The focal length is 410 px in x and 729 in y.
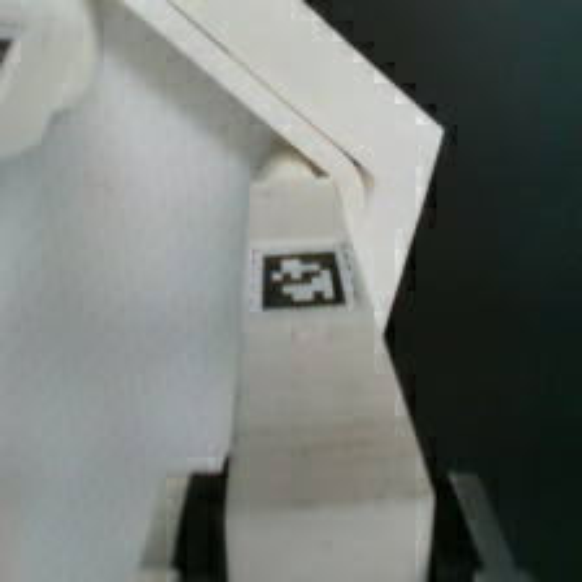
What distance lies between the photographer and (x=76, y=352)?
191 mm

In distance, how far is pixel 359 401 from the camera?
0.08 m

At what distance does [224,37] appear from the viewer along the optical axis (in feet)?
0.49

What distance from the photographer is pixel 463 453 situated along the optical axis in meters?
0.22

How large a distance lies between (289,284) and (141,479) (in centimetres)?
13.9

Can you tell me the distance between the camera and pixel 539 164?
0.655 feet

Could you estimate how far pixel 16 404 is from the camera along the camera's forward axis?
0.629ft

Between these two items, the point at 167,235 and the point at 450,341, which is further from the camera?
the point at 450,341

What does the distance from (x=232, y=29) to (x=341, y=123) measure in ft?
0.15

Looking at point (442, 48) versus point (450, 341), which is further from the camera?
point (450, 341)

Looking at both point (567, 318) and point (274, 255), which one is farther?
point (567, 318)

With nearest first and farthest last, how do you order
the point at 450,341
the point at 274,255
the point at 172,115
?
the point at 274,255 → the point at 172,115 → the point at 450,341

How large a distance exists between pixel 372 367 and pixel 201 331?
12.8 cm

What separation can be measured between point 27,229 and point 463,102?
0.20m

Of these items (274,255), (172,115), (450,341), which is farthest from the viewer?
(450,341)

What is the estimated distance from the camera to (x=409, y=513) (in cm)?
6.5

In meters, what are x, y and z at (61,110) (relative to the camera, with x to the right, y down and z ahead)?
(-0.089, -0.038, 0.156)

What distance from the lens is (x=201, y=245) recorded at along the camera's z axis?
0.619 feet

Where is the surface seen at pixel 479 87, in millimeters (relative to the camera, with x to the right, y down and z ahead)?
(85, -52, 190)

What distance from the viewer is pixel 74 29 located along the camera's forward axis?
0.14 meters

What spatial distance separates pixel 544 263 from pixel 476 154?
5.1cm

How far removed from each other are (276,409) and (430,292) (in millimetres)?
148

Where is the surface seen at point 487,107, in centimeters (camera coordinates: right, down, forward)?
(9.0, -4.7, 19.2)
